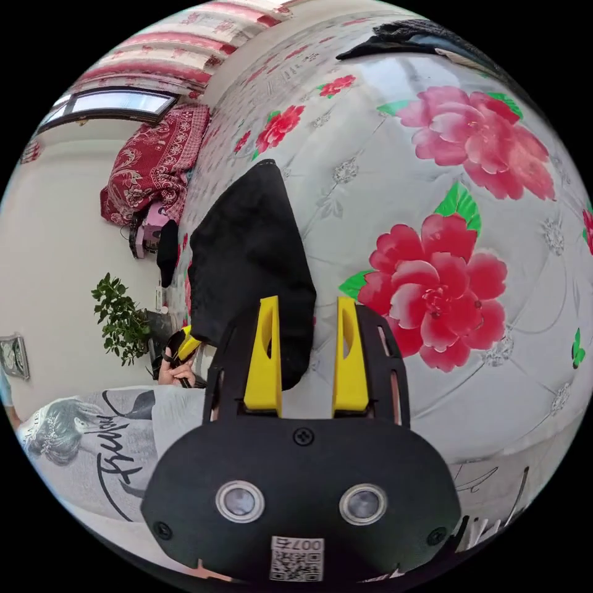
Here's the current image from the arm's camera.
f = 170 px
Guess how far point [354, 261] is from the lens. I'd say 6.4 in.
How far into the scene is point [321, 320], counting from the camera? Roughly 7.5 in from the viewpoint.
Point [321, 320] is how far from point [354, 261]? That's roughly 2.8 in.
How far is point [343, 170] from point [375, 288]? The distance is about 5.6 in.
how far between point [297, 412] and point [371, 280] About 7.6 in.
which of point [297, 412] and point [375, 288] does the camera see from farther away It would be point [297, 412].
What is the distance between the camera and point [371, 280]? The camera is 6.0 in from point [371, 280].
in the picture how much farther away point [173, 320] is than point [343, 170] That's about 24.5 in.
